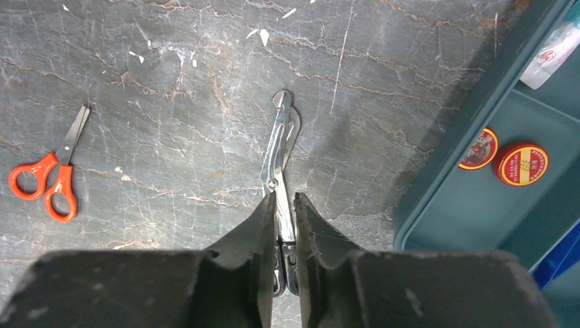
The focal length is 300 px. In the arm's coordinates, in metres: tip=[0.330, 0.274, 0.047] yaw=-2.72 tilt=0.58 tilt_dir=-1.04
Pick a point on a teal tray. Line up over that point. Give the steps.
Teal tray: pixel (462, 212)
Spot straight below the gripper: (290, 173)
Gap right in the image ~ 0.106 m
Gap up in the image ~ -0.022 m
Image right, in the arm's axes = (cos(yaw), sin(yaw)) = (cos(-2.72), sin(-2.72)) = (-0.912, -0.409)
Image up, in the arm's axes = (-sin(yaw), cos(yaw)) = (0.409, -0.912)
Move = gap right * image right + gap up * image up = 0.106 * (-0.912, -0.409) + (-0.022) * (0.409, -0.912) = (-0.106, -0.023) m
New position = tip + move = (0.330, 0.274) + (-0.106, -0.023) = (0.224, 0.251) m
Length of the move = sqrt((-0.106)**2 + (-0.023)**2) = 0.108 m
Lined up already (within 0.02 m)? 0.108 >= 0.02, so no
